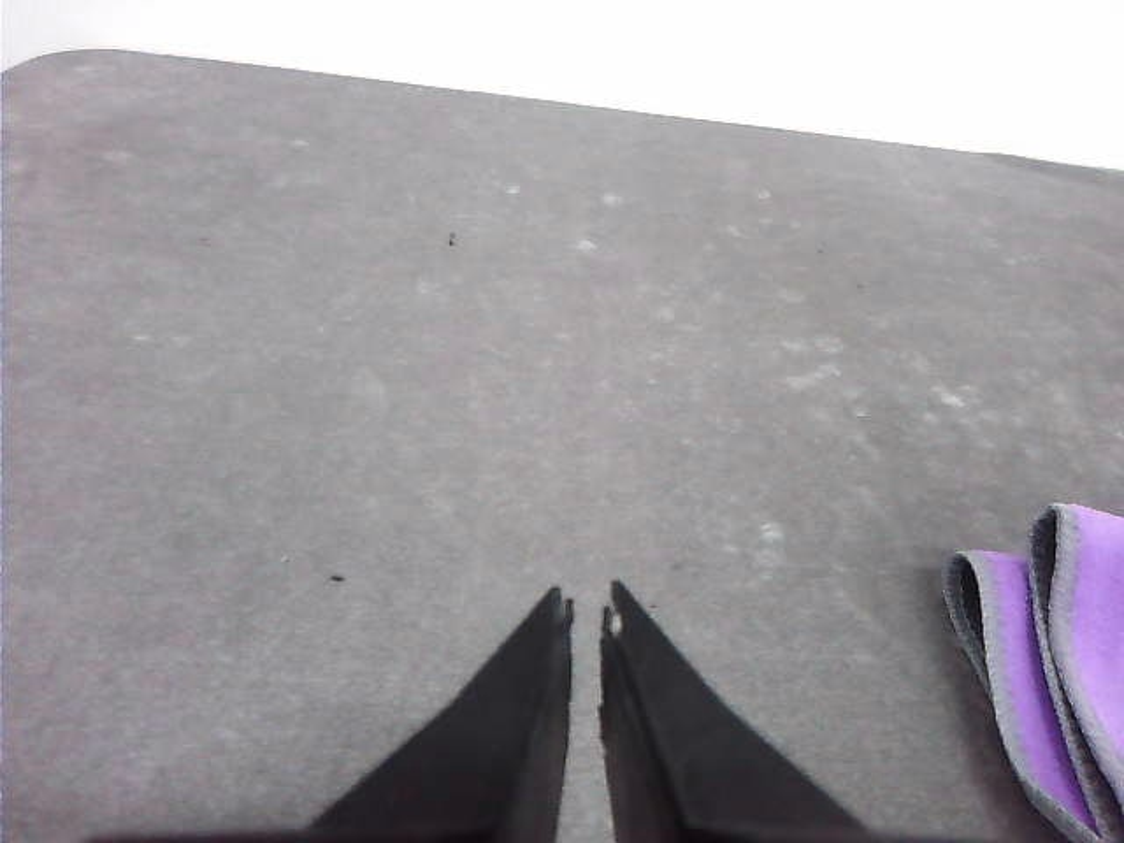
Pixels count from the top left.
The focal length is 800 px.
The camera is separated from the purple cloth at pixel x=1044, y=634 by 24.1 centimeters.
